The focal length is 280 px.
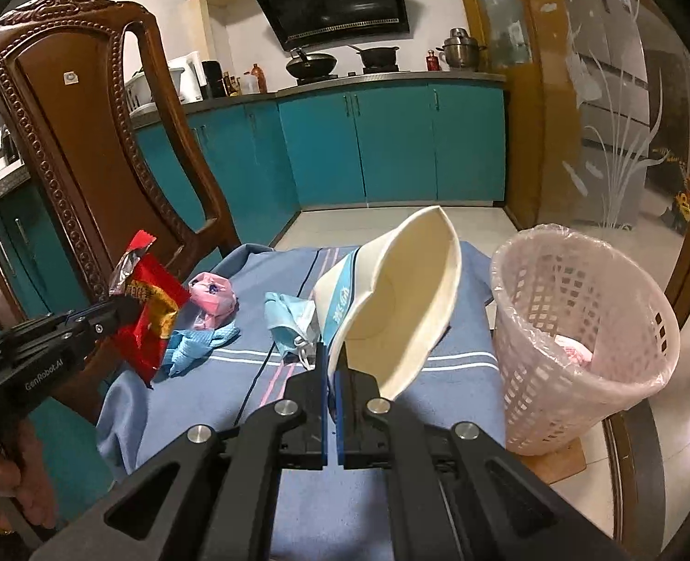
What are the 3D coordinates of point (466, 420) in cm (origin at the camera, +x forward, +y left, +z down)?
(20.4, -10.4, 11.8)

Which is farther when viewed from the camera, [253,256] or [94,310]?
[253,256]

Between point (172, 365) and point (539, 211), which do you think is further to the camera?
point (539, 211)

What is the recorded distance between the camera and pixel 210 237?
42.0cm

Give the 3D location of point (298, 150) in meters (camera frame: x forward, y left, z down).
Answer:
(1.542, 0.266, -0.769)

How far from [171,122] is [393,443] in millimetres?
497

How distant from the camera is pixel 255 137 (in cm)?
119.0

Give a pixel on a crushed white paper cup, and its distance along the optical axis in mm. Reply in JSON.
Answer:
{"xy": [396, 302], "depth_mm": 158}

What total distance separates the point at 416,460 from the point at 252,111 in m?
1.448

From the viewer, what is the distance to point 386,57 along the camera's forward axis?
50.88 inches

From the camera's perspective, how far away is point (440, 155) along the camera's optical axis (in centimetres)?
139.9

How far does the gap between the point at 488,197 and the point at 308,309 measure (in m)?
1.565

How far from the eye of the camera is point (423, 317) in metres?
0.151

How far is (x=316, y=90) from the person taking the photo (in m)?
1.298

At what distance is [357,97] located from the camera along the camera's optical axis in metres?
1.288

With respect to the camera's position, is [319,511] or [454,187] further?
[454,187]

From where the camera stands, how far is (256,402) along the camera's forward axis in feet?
0.832

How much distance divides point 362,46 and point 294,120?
77.9cm
